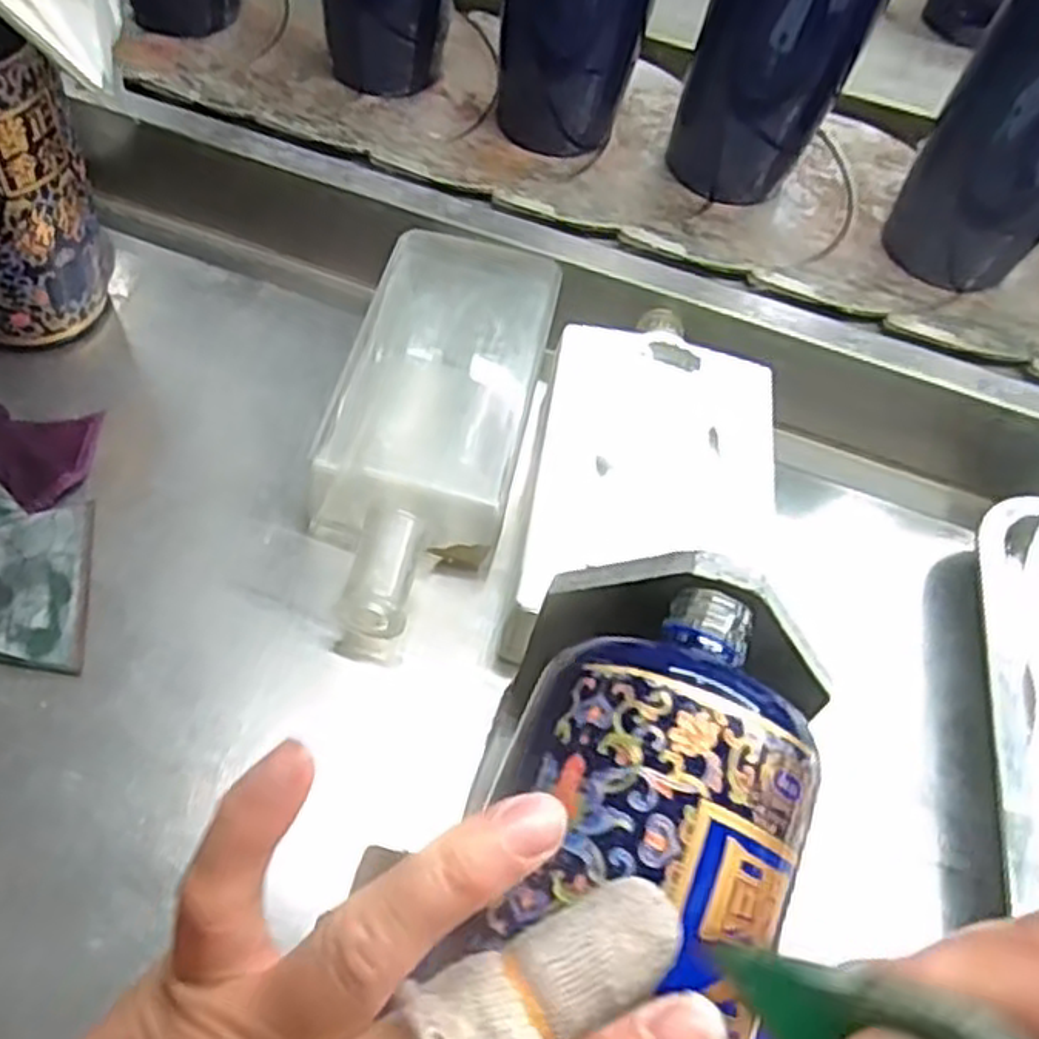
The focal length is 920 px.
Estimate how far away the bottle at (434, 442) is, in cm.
44.3
